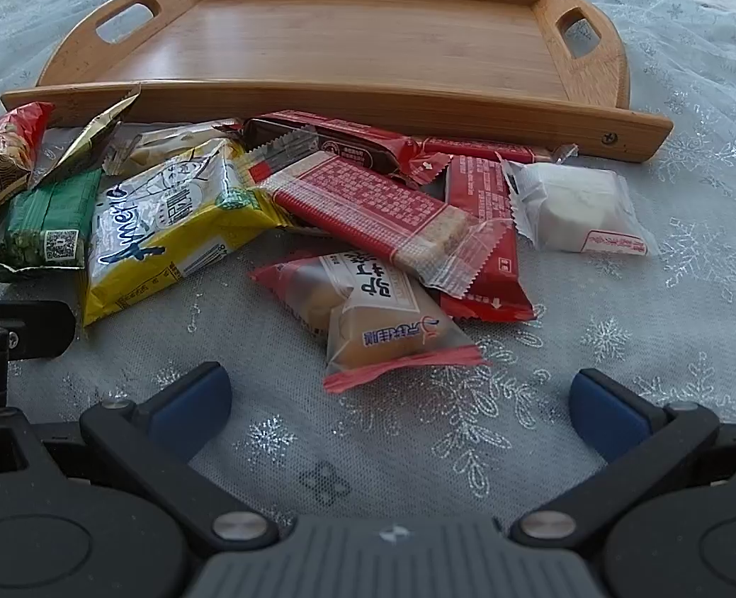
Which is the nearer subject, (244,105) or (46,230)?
(46,230)

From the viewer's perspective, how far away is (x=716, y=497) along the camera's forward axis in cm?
5.6

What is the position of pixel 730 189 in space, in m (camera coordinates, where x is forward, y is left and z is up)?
(0.210, -0.176, 0.049)

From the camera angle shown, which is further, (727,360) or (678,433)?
(727,360)

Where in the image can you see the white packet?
(580,213)

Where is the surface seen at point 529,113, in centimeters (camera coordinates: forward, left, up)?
(22.2, -7.3, 8.3)

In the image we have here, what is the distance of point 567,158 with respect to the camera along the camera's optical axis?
21.0 centimetres

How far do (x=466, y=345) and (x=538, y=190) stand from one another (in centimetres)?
7.3

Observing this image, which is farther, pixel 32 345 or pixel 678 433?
pixel 32 345

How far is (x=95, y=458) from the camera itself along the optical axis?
78 millimetres

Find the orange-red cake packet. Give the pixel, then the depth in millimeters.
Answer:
(382, 319), 141 millimeters

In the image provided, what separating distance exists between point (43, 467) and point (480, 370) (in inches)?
4.69

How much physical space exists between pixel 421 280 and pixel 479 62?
0.678ft

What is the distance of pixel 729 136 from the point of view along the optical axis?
24.2 cm

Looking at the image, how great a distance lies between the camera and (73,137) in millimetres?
254

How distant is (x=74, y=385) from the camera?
0.484 feet

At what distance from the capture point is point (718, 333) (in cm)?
15.4

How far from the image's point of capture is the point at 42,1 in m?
0.527

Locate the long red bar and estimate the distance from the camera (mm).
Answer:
(375, 206), 168 mm

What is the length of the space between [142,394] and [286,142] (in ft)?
0.375

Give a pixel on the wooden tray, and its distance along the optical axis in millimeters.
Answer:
[332,89], 229 millimeters
